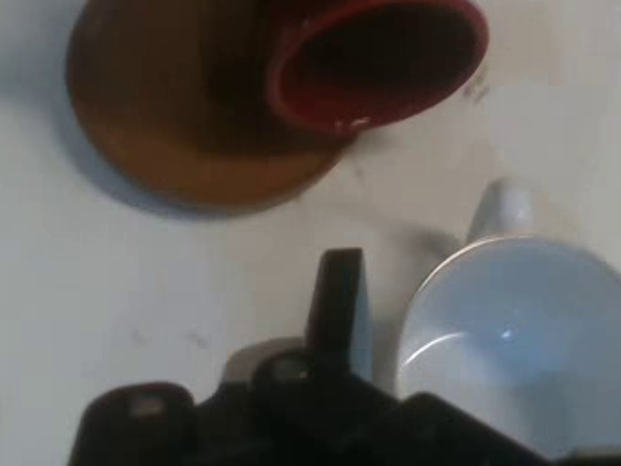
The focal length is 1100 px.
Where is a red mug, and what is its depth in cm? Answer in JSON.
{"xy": [378, 39], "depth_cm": 52.5}
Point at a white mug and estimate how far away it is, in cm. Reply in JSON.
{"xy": [525, 331], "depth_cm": 49.4}
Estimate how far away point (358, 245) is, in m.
0.535
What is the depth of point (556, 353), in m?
0.491
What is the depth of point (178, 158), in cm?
51.2
